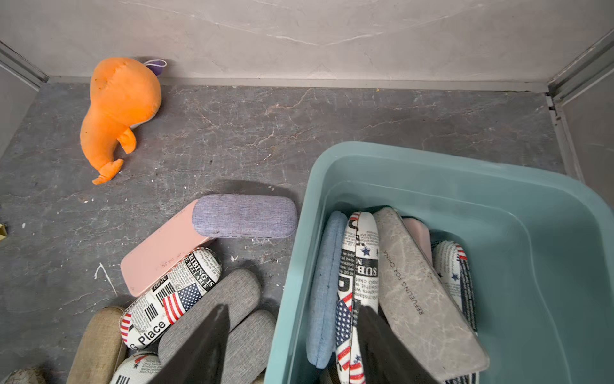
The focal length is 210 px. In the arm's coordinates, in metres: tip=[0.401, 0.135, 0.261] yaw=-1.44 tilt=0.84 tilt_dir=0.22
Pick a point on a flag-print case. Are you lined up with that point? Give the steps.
Flag-print case: at (360, 253)
Going straight down, the gripper lands at: (306, 300)
Offset right in the image ≈ 0.050 m
Offset up in the image ≈ 0.037 m
Image right, in the arm's axes = (cos(yaw), sin(yaw)) = (cos(-1.44), sin(-1.44)) = (0.130, -0.991)
Image up, in the arm's axes = (-sin(yaw), cos(yaw)) = (0.991, 0.130)
Move = offset right × image right + offset up × image up = 0.050 × (0.130, -0.991) + 0.037 × (0.991, 0.130) = (0.043, -0.045) m
New position = tip + move = (0.401, 0.135) + (0.043, -0.045) = (0.444, 0.090) m
Distance to move = √(0.043² + (-0.045)²) = 0.062 m
Lined up (within 0.02 m)? 0.062 ≥ 0.02, so no
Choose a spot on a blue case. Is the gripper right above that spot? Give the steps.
Blue case: at (327, 292)
Going straight down, the gripper lands at: (306, 300)
Offset right in the image ≈ 0.019 m
Offset up in the image ≈ 0.004 m
Image right, in the arm's axes = (cos(yaw), sin(yaw)) = (cos(-1.44), sin(-1.44)) = (0.130, -0.991)
Image up, in the arm's axes = (-sin(yaw), cos(yaw)) = (0.991, 0.130)
Move = offset right × image right + offset up × image up = 0.019 × (0.130, -0.991) + 0.004 × (0.991, 0.130) = (0.006, -0.018) m
New position = tip + move = (0.401, 0.135) + (0.006, -0.018) = (0.407, 0.117) m
Distance to move = √(0.006² + (-0.018)²) = 0.019 m
Lined up (within 0.02 m)? 0.019 < 0.02, so yes
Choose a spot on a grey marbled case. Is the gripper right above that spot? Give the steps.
Grey marbled case: at (422, 292)
Going straight down, the gripper lands at: (306, 300)
Offset right in the image ≈ 0.117 m
Offset up in the image ≈ 0.005 m
Image right, in the arm's axes = (cos(yaw), sin(yaw)) = (cos(-1.44), sin(-1.44)) = (0.130, -0.991)
Image up, in the arm's axes = (-sin(yaw), cos(yaw)) = (0.991, 0.130)
Move = offset right × image right + offset up × image up = 0.117 × (0.130, -0.991) + 0.005 × (0.991, 0.130) = (0.020, -0.115) m
New position = tip + move = (0.401, 0.135) + (0.020, -0.115) = (0.421, 0.020) m
Distance to move = √(0.020² + (-0.115)²) = 0.117 m
Lined up (within 0.02 m)? 0.117 ≥ 0.02, so no
